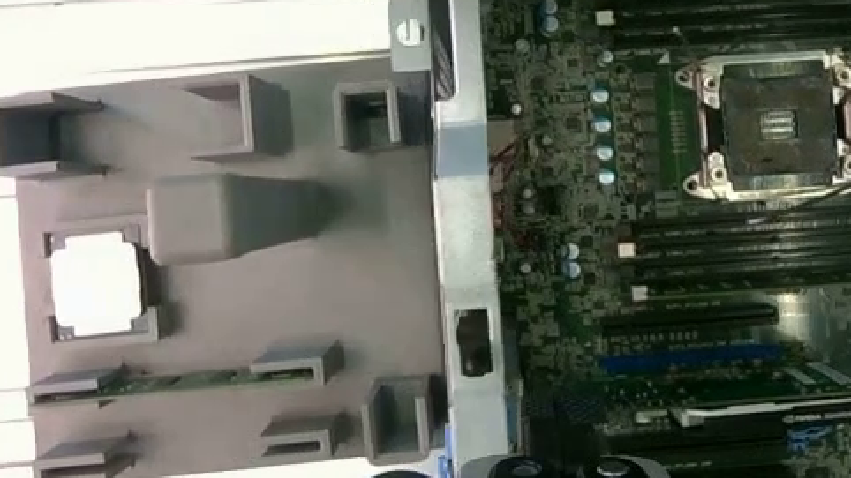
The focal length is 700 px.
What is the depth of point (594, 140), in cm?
35.9
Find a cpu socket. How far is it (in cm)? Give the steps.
Location: (784, 115)
Endpoints: (774, 54), (784, 197)
Size in pixels = √((784 − 774)² + (197 − 54)²) = 143 px
Physical size ≈ 7.4 cm
Depth = focal length × physical size / size in pixels = 700 × 7.4 / 143 = 36.2 cm
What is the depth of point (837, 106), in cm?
35.9
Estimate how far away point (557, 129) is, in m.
0.36
